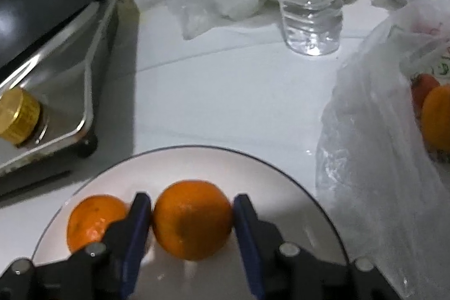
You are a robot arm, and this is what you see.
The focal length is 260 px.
Operator: The printed plastic bag at (378, 188) should sit in the middle of the final image. Trimming is not allowed, only adding canvas: which side, right or left?
Robot: right
Operator: Should a centred tool travel towards or away from the left side of the frame to grab the printed plastic bag at (378, 188)?
Robot: away from
